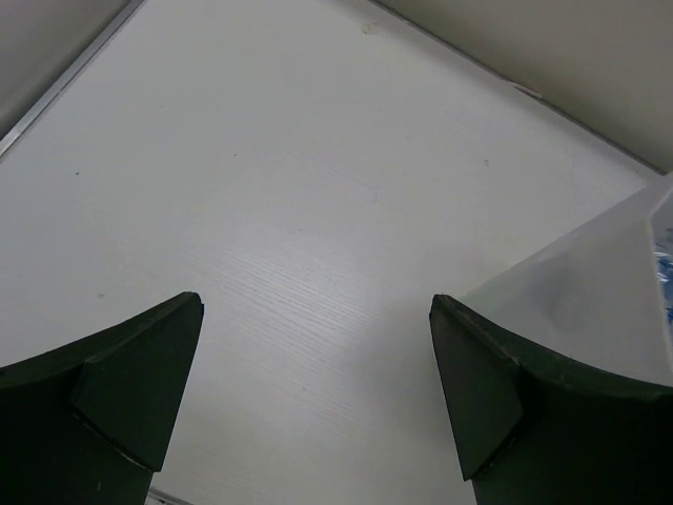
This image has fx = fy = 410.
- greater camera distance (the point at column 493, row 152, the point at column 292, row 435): The point at column 493, row 152.
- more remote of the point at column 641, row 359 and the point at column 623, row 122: The point at column 623, row 122.
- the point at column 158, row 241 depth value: 43.5 centimeters.
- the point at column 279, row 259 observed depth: 46.5 centimeters.
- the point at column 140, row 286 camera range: 41.7 centimeters.
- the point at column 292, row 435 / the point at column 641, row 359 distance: 30.7 centimeters.
